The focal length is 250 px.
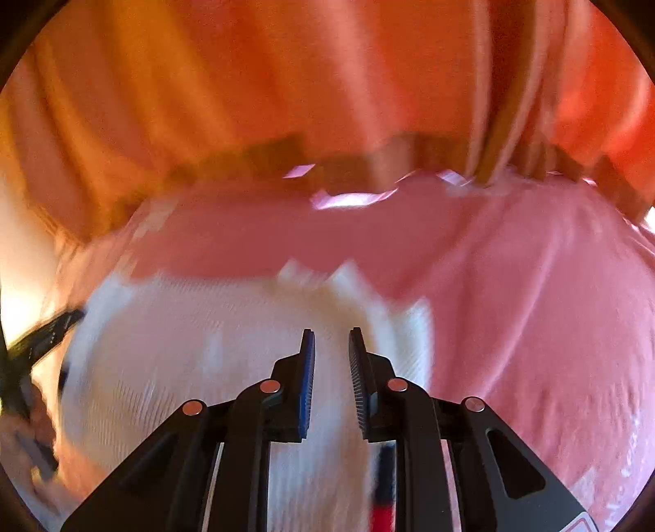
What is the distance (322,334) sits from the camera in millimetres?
239

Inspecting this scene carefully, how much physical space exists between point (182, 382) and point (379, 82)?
1.333ft

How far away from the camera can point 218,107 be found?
0.32m

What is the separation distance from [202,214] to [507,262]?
467 millimetres

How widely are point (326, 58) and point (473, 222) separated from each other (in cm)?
27.2

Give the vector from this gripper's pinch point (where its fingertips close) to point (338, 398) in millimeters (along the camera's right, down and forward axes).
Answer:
(8, 69, 67)

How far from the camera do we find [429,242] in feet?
0.97

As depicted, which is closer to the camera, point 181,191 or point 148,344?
point 148,344

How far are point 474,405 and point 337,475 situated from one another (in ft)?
0.49

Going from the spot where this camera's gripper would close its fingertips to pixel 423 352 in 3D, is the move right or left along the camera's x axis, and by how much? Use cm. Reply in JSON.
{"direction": "right", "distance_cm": 8.5}

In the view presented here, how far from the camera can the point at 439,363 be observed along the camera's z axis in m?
0.20

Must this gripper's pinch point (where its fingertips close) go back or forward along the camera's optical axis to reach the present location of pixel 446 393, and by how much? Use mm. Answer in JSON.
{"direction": "forward", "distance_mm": 54}

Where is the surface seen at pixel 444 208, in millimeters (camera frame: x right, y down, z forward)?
(164, -91, 321)

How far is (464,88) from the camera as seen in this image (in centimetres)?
22.8

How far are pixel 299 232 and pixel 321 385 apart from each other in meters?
0.20

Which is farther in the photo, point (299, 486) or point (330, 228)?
point (330, 228)

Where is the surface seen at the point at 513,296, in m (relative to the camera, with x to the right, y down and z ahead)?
(0.202, 0.025, 0.222)

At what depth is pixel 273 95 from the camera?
0.30 meters

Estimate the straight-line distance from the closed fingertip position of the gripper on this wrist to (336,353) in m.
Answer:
0.10

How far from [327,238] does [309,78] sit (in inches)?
7.88

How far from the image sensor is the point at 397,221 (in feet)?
1.06

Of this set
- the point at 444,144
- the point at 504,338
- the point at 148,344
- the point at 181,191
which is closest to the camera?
the point at 504,338

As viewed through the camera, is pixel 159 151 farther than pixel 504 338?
Yes

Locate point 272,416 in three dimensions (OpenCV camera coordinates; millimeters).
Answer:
(-18, 47, 73)

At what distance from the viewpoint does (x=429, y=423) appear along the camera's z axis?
0.06 m

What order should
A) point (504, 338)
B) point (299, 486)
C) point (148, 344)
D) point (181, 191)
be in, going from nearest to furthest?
point (299, 486), point (504, 338), point (148, 344), point (181, 191)

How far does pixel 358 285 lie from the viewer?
27.2cm
